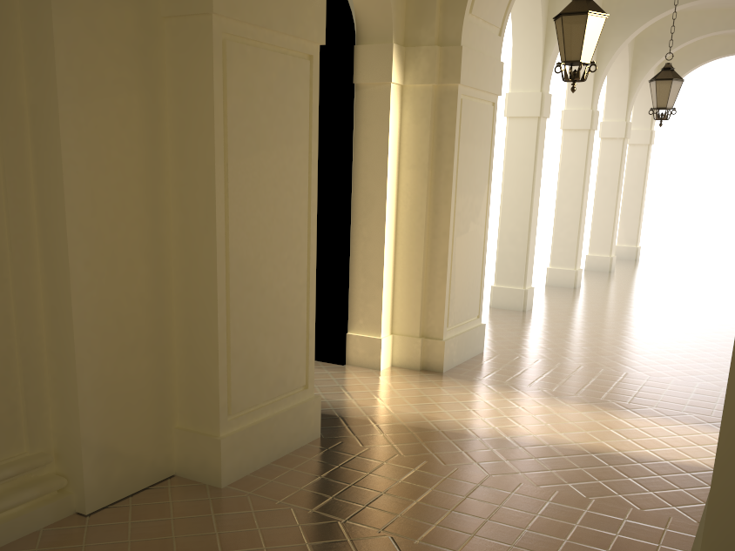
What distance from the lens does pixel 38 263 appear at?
210 inches

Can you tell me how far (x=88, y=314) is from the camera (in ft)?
17.6

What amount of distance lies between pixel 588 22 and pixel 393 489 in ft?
14.6

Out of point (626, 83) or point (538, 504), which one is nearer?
point (538, 504)

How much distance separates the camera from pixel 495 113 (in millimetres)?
10725

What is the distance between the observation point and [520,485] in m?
6.31

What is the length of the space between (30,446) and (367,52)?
6.23m

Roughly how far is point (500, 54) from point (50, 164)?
7.05 m

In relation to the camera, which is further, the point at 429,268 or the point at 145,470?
the point at 429,268

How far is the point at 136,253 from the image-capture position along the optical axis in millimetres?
5737

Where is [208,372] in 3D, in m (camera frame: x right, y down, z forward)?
(-1.27, 0.78, 6.03)

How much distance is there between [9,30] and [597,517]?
5.35m

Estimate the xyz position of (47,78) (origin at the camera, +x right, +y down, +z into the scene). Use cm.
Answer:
(-206, -125, 509)

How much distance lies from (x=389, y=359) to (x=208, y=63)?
5.36 metres

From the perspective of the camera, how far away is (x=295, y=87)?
6584mm

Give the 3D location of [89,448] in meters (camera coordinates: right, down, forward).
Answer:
(-2.03, 1.26, 5.44)

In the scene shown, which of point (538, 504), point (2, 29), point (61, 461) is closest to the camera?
point (2, 29)

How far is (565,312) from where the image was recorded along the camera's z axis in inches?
584

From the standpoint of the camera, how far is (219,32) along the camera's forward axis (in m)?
5.70

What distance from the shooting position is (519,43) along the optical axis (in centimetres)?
1428

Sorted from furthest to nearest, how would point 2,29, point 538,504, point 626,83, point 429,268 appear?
point 626,83, point 429,268, point 538,504, point 2,29

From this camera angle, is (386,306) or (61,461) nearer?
(61,461)

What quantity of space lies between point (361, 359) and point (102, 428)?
4.90m
